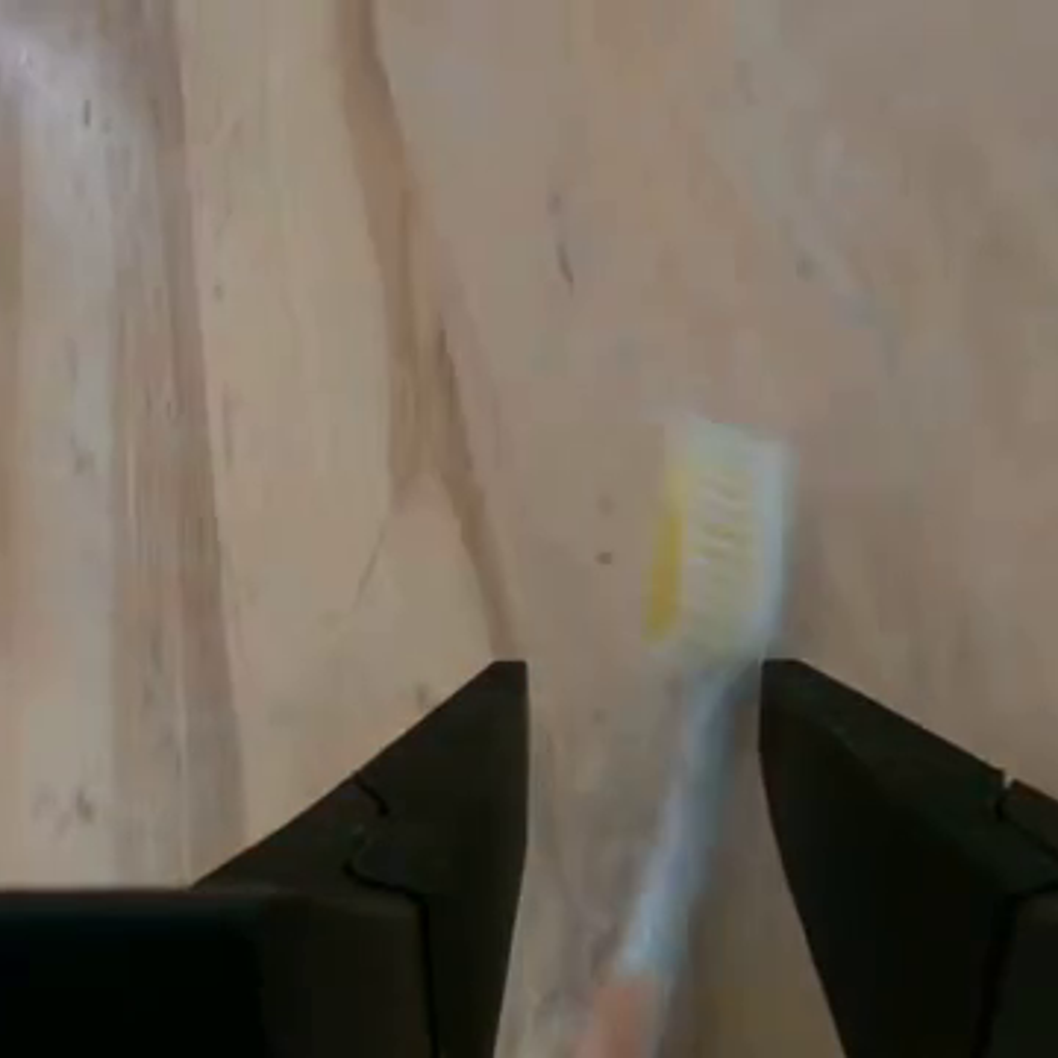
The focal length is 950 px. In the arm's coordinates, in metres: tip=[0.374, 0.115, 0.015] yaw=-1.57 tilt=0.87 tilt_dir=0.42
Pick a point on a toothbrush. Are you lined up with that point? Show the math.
Toothbrush: pixel (709, 630)
Going straight down, the gripper lands at: (689, 725)
Error right in the image ≈ 0.004 m
Error up in the image ≈ 0.012 m
Image right, in the arm's axes = (cos(yaw), sin(yaw)) = (cos(-1.57), sin(-1.57)) = (0.001, -1.000)
Image up, in the arm's axes = (-sin(yaw), cos(yaw)) = (1.000, 0.001)
Move = error right × image right + error up × image up = 0.004 × (0.001, -1.000) + 0.012 × (1.000, 0.001) = (0.012, -0.004) m
New position = tip + move = (0.374, 0.115) + (0.012, -0.004) = (0.386, 0.111) m
Length of the move = √(0.012² + (-0.004)²) = 0.013 m
Lined up (within 0.02 m)? 0.013 < 0.02, so yes
